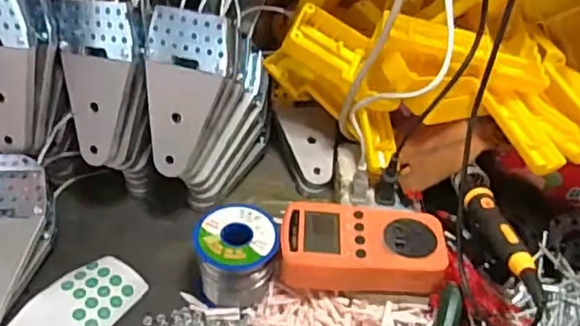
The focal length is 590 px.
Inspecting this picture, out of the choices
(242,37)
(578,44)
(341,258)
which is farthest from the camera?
(578,44)

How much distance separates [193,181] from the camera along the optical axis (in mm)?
535

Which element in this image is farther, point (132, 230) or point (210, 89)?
point (132, 230)

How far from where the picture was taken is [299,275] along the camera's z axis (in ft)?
1.47

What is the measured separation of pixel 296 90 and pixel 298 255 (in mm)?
197

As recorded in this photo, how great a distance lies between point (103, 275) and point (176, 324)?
7.4cm

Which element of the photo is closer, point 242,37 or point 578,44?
point 242,37

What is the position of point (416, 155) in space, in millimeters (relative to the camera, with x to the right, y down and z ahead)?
(119, -7, 557)

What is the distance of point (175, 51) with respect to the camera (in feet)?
1.57

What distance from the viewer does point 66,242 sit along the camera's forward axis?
0.52 metres

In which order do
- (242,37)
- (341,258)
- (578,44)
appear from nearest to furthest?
(341,258) < (242,37) < (578,44)

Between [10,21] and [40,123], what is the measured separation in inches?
3.50

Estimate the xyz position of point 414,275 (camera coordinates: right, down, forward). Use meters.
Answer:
(0.095, 0.087, 0.457)

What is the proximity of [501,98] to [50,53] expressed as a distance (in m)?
0.39

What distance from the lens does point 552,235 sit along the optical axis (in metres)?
0.54

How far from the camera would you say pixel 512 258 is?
0.42 meters

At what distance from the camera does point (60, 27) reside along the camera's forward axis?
19.27 inches

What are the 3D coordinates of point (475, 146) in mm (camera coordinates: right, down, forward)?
(164, -15, 526)

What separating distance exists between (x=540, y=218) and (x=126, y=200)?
1.268 ft

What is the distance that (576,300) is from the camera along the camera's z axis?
0.49m

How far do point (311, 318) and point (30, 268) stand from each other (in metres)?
0.23

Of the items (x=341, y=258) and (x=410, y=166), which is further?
(x=410, y=166)

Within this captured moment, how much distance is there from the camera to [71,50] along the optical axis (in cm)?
49.9
